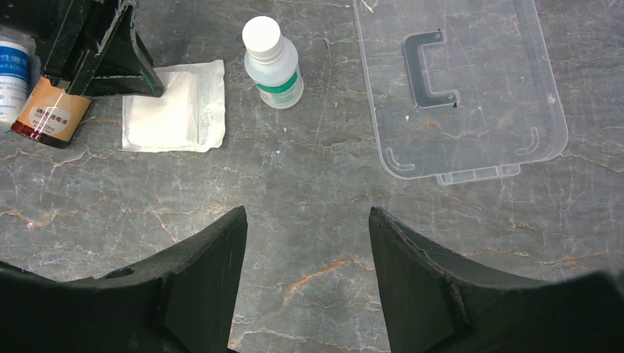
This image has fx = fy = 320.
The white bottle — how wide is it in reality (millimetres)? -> 44 mm
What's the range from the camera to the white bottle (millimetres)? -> 241 mm
